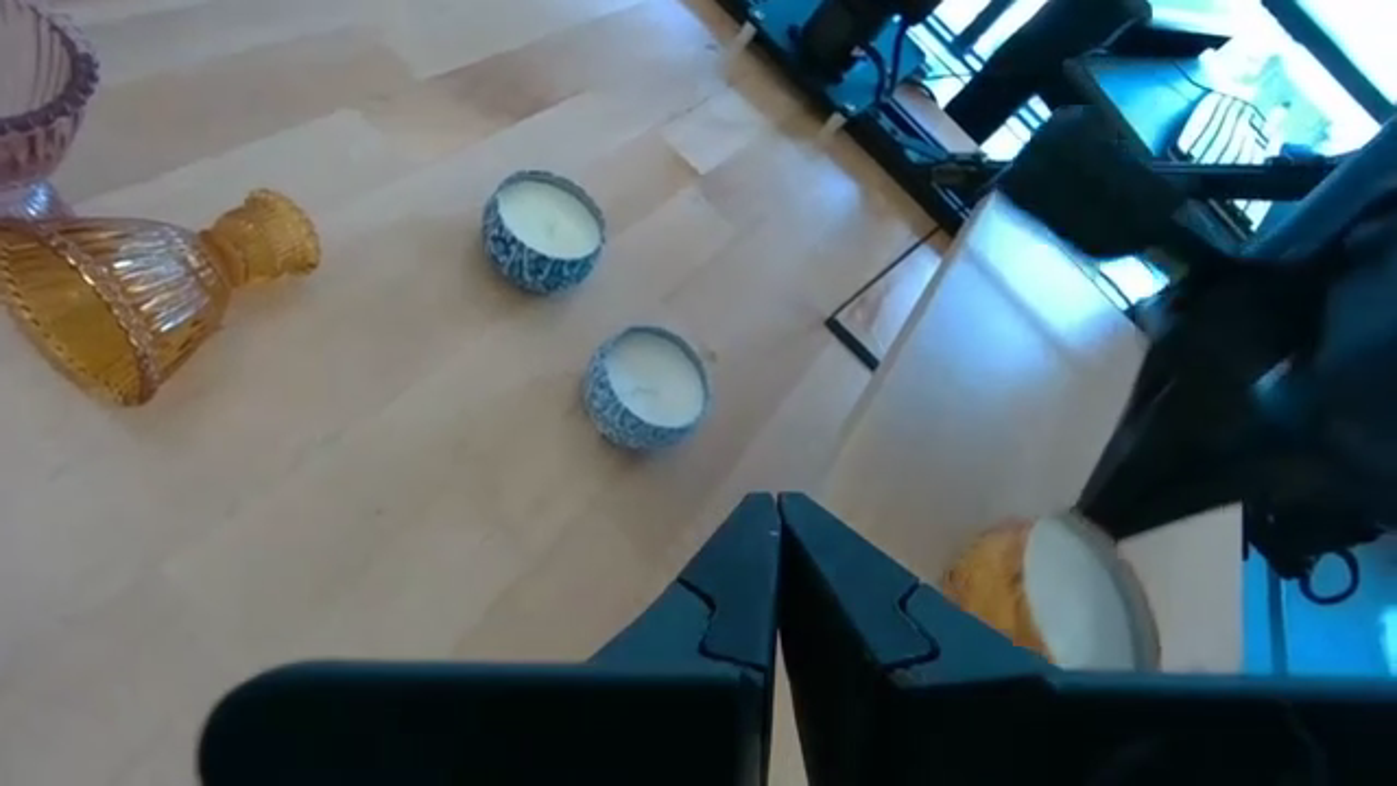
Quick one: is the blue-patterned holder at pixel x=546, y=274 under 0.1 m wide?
yep
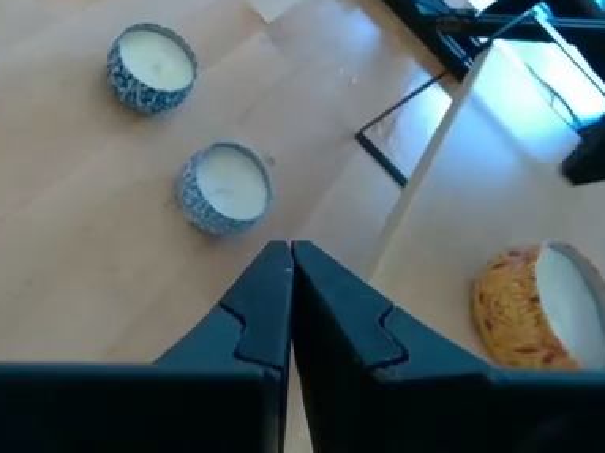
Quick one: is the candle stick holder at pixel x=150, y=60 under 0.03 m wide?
nope
